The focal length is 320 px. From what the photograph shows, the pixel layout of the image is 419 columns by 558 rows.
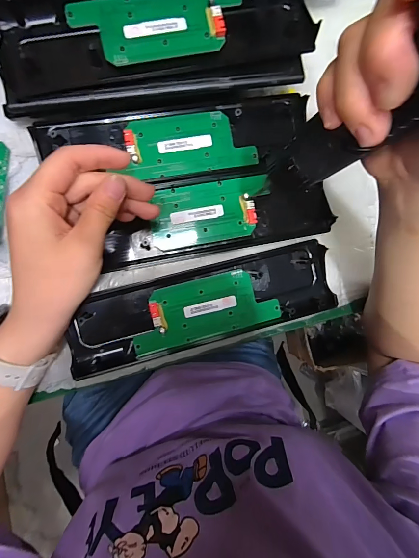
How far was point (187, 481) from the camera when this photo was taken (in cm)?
26.4

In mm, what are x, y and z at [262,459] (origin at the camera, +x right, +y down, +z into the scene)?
(42, 144, 253)

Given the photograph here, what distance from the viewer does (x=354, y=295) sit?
32.9cm

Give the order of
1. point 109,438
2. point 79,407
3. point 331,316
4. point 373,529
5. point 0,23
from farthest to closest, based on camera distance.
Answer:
point 79,407, point 109,438, point 331,316, point 0,23, point 373,529

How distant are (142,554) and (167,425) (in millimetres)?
165

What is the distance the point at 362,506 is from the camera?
0.217m

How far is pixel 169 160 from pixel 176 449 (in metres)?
0.271

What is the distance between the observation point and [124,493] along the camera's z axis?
0.890 ft

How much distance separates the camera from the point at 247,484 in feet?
0.789

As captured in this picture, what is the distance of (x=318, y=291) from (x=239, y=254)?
0.283ft

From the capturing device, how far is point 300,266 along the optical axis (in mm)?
313

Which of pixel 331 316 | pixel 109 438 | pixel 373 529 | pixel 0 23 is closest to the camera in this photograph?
pixel 373 529

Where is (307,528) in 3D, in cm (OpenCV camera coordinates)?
(6.2, 15.9, 20.2)

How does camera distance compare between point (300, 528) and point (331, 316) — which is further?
point (331, 316)

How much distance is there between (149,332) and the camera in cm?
28.7

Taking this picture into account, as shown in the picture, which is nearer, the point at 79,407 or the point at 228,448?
the point at 228,448

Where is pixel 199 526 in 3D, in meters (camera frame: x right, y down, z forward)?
(-0.007, 0.179, 0.229)

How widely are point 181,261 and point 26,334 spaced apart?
140mm

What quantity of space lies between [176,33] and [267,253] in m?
0.197

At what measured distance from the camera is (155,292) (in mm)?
284

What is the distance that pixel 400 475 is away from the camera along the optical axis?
22.8cm

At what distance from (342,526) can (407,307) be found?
0.535 ft
